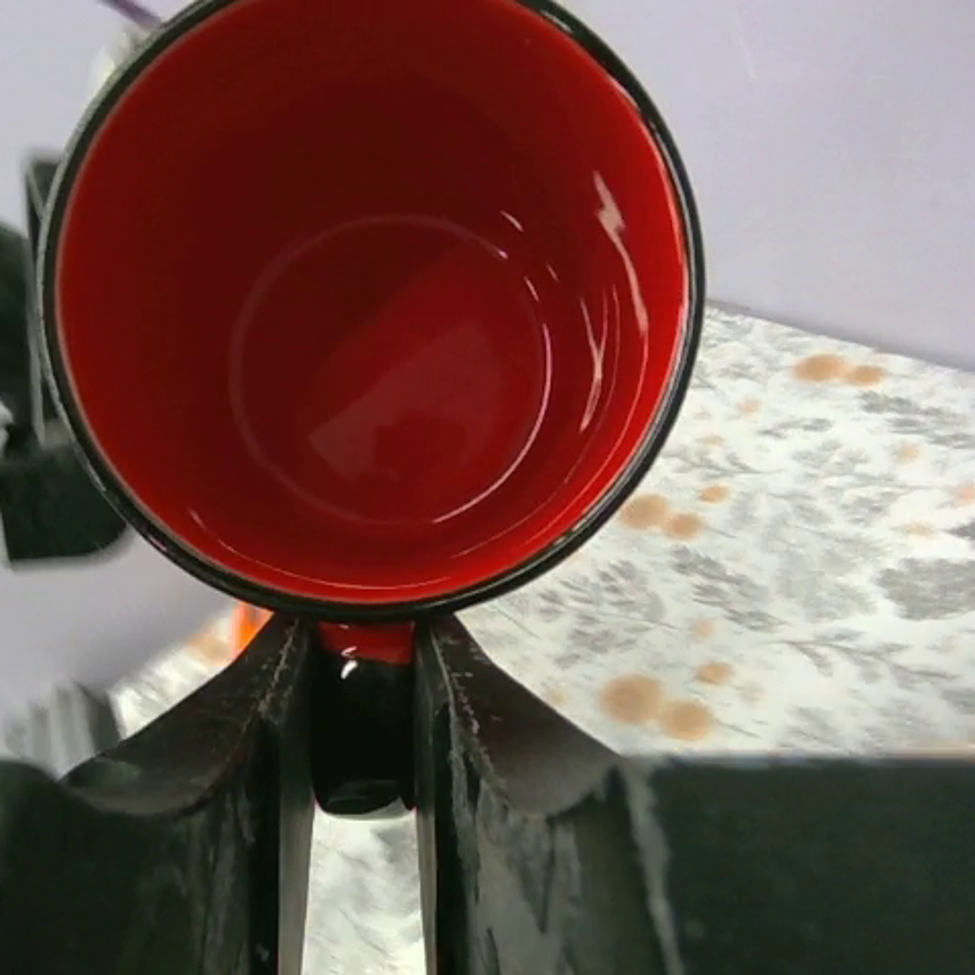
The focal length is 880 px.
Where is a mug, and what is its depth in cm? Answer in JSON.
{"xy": [370, 244], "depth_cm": 15.3}
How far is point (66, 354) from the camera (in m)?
0.117
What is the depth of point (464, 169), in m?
0.141
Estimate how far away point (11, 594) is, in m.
0.833
